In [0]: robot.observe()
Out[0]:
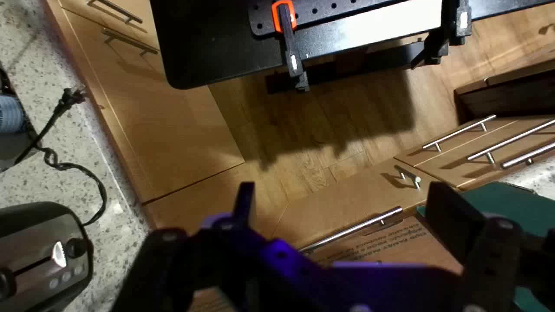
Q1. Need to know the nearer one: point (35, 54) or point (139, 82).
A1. Point (35, 54)

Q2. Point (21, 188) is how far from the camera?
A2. 0.502 m

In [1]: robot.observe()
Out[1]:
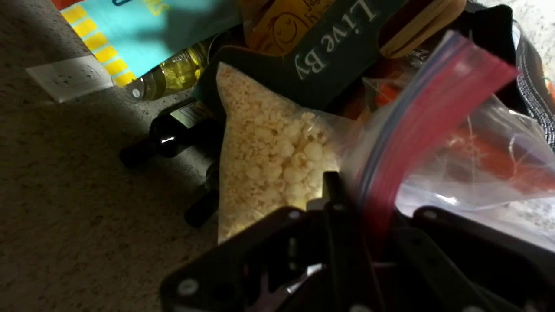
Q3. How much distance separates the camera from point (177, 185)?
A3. 0.515 m

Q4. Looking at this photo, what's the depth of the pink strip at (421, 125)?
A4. 0.122 m

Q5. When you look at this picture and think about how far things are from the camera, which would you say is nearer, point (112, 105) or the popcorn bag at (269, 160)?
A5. The popcorn bag at (269, 160)

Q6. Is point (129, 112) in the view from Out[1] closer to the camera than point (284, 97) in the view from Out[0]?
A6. Yes

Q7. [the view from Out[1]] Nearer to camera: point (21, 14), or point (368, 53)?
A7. Point (368, 53)

